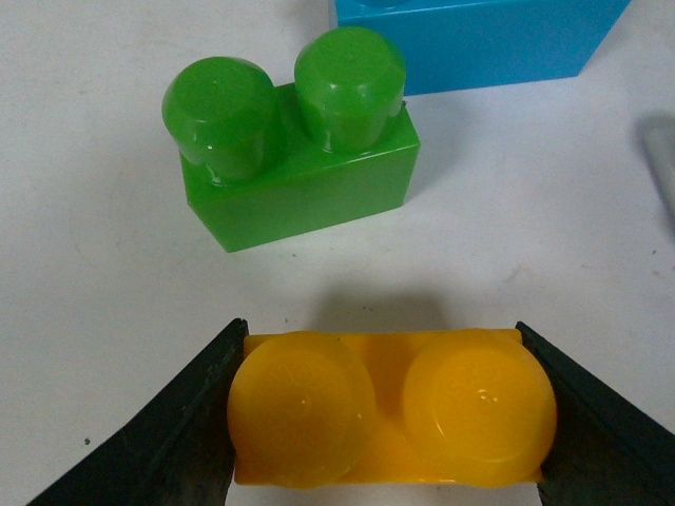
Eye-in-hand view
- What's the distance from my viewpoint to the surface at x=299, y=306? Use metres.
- 0.132 metres
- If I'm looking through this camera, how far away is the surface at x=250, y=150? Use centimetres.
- 9.5 centimetres
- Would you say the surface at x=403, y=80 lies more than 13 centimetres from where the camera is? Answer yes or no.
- no
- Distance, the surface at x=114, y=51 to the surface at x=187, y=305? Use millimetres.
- 115 millimetres
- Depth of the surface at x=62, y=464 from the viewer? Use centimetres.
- 11.8 centimetres
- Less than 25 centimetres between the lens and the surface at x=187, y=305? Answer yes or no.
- yes
